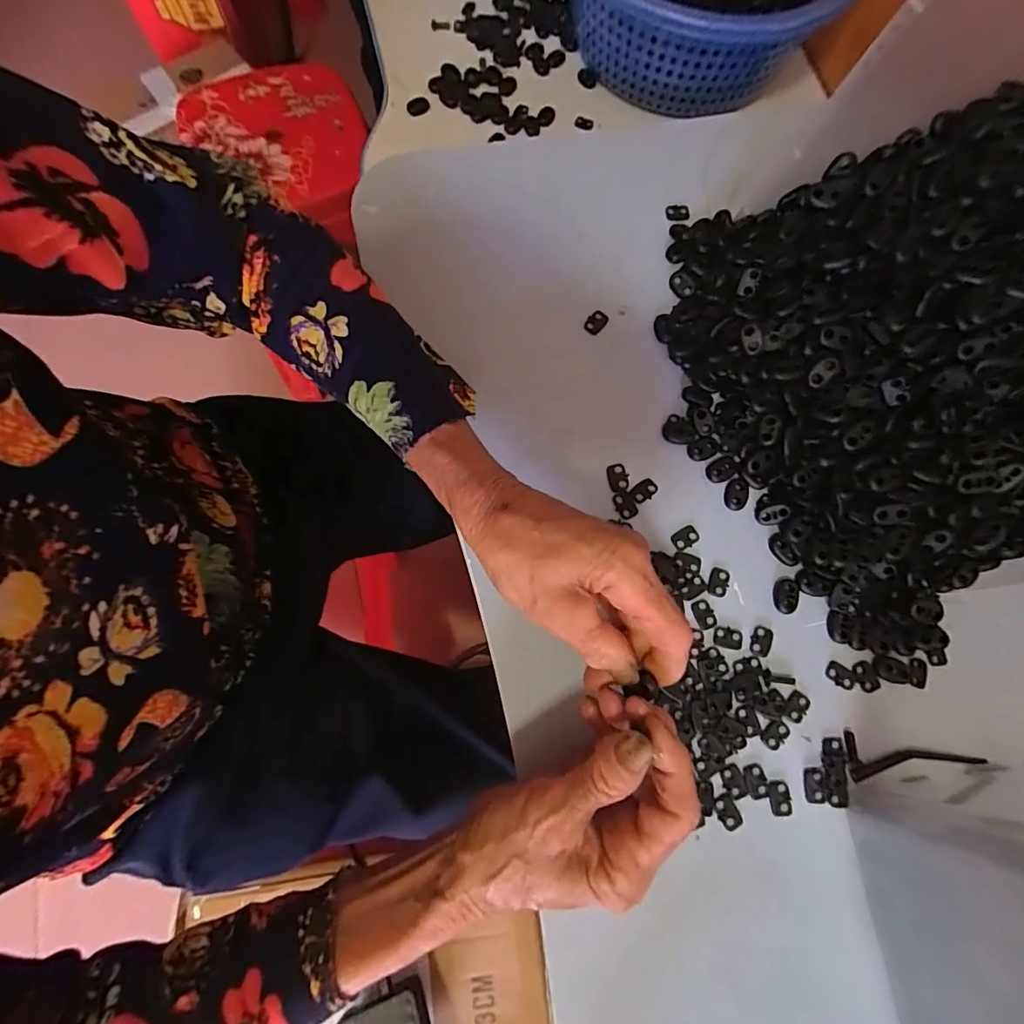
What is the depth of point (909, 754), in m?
0.298
